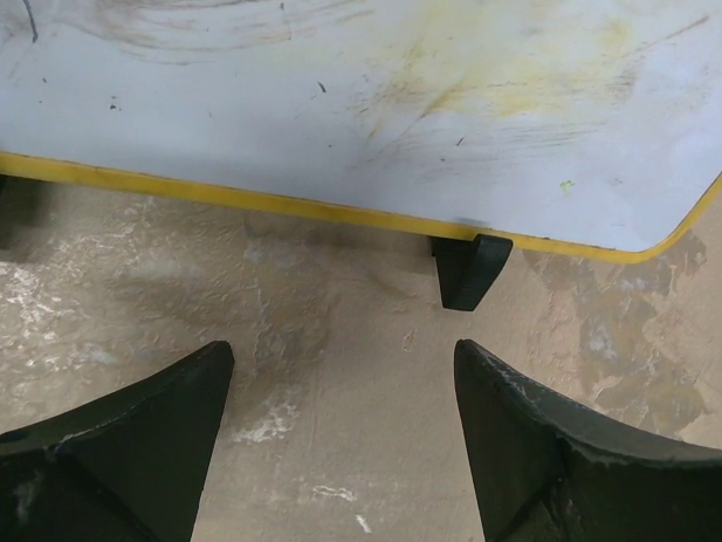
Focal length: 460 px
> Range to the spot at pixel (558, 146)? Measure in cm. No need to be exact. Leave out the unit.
14
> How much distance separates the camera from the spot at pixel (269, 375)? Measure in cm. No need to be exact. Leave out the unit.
16
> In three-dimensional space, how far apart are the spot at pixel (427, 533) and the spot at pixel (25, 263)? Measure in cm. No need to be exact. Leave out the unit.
17
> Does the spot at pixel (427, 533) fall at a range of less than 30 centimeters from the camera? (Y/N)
Y
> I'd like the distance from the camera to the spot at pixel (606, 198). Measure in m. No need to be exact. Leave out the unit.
0.16
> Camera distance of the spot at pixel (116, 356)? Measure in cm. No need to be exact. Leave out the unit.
14
